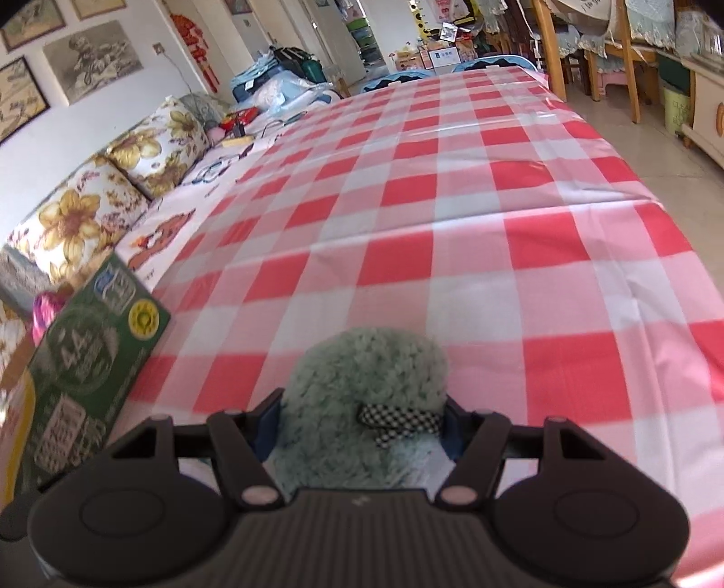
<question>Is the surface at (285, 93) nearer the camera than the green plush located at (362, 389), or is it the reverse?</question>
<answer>The green plush located at (362, 389).</answer>
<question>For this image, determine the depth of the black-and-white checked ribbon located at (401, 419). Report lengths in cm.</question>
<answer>Roughly 10.6cm.</answer>
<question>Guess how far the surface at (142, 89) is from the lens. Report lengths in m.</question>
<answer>Roughly 1.193m.</answer>
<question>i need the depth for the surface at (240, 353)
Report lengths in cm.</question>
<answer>Roughly 23.5cm.</answer>
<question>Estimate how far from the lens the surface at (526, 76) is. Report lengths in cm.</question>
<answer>Roughly 48.2cm.</answer>
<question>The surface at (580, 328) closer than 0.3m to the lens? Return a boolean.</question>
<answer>True</answer>
